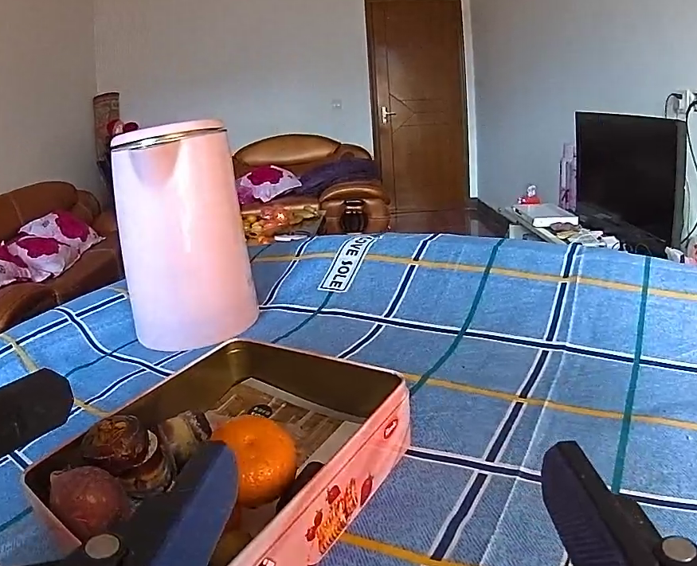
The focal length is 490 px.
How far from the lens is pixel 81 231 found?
2745 millimetres

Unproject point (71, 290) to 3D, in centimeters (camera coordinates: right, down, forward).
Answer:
(-135.5, 1.4, 211.7)

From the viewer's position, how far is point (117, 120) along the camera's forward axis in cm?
400.3

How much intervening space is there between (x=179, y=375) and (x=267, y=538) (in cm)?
16.7

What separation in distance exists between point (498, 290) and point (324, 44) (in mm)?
4141

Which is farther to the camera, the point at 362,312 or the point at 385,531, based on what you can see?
the point at 362,312

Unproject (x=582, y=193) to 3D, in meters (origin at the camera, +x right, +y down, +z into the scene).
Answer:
(1.044, -0.421, 2.004)

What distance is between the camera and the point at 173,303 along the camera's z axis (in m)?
0.451

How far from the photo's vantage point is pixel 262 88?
4057 mm

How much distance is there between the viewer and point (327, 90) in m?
4.112

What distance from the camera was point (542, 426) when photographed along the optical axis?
293 mm

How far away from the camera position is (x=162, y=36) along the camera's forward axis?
3842 mm

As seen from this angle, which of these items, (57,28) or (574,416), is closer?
(574,416)

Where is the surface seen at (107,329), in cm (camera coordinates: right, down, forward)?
(-26.9, 4.8, 49.9)

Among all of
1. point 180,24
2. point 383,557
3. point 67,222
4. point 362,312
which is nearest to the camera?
point 383,557

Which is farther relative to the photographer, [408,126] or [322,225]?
[408,126]

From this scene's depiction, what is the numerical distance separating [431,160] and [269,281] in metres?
4.082

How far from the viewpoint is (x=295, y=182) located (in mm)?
3557

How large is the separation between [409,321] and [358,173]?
3.311 meters

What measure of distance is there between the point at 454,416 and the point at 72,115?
440.2cm

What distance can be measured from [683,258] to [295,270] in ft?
4.143

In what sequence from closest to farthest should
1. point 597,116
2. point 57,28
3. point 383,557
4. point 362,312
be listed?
point 383,557
point 362,312
point 597,116
point 57,28

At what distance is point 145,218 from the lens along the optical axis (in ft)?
1.397
